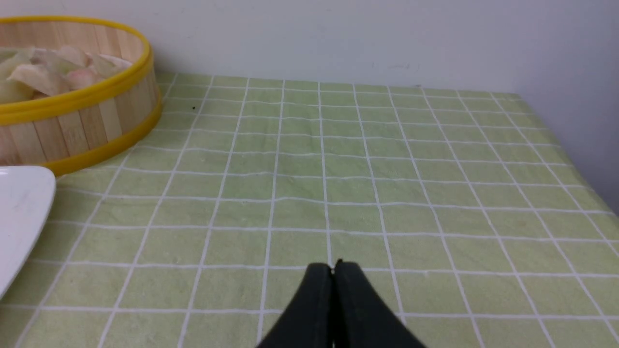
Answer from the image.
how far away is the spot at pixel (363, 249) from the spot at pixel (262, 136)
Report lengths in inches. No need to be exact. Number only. 8
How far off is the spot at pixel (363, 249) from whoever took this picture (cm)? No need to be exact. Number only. 35
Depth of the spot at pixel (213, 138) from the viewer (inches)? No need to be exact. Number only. 18
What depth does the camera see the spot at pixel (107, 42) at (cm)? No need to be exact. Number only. 56
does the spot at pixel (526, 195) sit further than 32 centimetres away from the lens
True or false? True
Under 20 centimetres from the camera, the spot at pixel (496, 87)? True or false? False
